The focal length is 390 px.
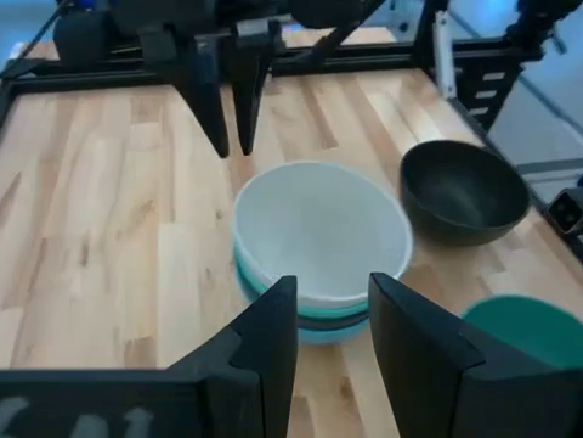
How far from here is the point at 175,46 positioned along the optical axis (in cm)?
23.7

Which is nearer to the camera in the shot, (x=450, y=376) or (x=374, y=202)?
(x=450, y=376)

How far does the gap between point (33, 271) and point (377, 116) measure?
1.771 feet

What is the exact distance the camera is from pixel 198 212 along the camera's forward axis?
50.0cm

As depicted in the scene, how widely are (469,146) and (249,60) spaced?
1.159ft

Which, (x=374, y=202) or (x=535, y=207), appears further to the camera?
(x=535, y=207)

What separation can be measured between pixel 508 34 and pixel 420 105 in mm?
334

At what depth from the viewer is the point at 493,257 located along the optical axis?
1.554ft

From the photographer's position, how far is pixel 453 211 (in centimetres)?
50.0

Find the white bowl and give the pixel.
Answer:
(322, 231)

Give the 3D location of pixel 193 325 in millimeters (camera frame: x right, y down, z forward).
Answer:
(-99, 107, 397)

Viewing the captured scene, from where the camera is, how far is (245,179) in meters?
0.54

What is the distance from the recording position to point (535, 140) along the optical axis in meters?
2.12

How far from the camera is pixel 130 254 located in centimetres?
45.1

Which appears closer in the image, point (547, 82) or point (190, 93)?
point (190, 93)

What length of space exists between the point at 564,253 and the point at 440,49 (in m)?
0.43

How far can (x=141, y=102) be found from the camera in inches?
25.86

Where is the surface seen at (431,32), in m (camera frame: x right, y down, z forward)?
(0.261, -0.346, 0.727)
